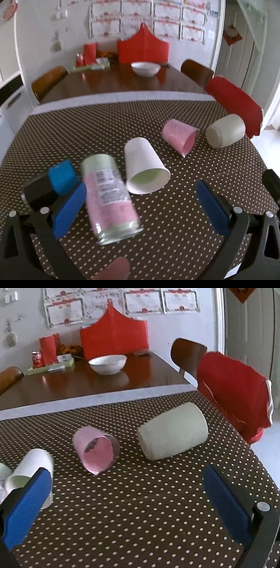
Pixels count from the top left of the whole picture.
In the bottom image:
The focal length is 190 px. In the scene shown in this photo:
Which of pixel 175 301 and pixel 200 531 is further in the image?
pixel 175 301

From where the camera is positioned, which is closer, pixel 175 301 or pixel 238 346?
pixel 175 301

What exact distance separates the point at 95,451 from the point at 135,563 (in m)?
0.186

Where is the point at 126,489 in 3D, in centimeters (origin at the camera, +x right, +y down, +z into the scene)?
(-2.0, 9.6, 28.1)

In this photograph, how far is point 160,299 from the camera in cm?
110.4

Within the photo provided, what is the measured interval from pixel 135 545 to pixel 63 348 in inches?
48.56

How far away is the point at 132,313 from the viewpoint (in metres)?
1.136

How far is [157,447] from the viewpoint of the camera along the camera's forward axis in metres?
0.294

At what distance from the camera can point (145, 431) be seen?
11.91 inches

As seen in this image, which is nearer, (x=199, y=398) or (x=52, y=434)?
(x=52, y=434)

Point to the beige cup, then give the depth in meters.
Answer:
[172,432], 0.296 meters

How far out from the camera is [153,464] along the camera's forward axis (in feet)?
1.061

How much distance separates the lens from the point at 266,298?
131.9 cm

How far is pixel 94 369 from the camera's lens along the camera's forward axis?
2.547ft

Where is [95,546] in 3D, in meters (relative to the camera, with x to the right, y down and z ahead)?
(-0.053, 0.152, 0.203)

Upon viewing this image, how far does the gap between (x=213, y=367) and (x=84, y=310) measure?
0.966 metres

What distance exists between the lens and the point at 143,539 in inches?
8.28

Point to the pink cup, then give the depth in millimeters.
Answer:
(97,451), 305 millimeters

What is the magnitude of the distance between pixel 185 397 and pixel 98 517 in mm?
403
